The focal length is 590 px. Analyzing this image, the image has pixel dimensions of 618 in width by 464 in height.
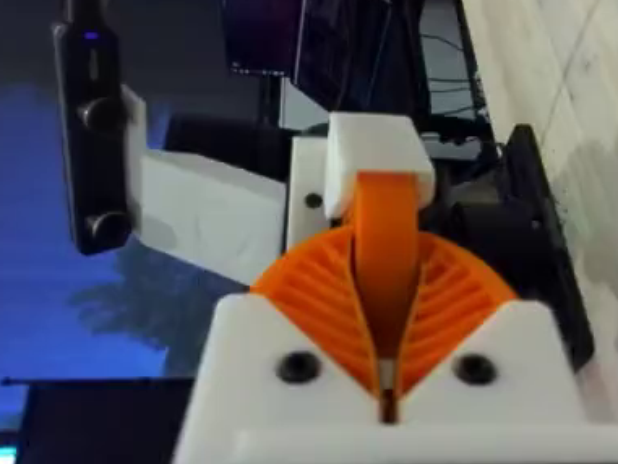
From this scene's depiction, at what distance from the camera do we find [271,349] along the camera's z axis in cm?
12.3

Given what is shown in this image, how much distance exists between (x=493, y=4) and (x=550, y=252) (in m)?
0.291

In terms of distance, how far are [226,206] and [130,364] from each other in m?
2.218

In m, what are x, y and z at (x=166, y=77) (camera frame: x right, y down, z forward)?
(-0.742, -0.818, 3.183)

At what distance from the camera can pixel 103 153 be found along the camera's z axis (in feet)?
1.044

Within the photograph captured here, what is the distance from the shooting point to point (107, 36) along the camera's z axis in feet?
0.979

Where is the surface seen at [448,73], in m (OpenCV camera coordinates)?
(0.618, -0.702, 2.550)

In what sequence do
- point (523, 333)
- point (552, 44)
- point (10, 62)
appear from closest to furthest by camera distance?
point (523, 333) → point (552, 44) → point (10, 62)

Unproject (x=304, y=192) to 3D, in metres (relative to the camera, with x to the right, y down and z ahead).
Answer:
(-0.002, -0.018, 0.266)

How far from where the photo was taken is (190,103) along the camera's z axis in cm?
309.4

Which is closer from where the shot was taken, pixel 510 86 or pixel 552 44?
pixel 552 44

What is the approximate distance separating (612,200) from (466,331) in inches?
10.45

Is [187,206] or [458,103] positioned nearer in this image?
[187,206]

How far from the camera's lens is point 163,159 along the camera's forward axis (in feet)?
1.044

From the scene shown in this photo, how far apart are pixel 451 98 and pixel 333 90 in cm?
153.0

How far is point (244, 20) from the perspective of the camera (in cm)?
191.4

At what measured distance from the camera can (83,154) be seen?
315 mm

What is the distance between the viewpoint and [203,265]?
1.067 ft

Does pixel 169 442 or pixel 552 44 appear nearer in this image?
pixel 552 44

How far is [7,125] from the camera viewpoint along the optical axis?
113.90 inches

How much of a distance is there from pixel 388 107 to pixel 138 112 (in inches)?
26.78

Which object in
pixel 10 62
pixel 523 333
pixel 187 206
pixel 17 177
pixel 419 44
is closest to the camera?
pixel 523 333

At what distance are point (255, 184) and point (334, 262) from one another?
0.157 m
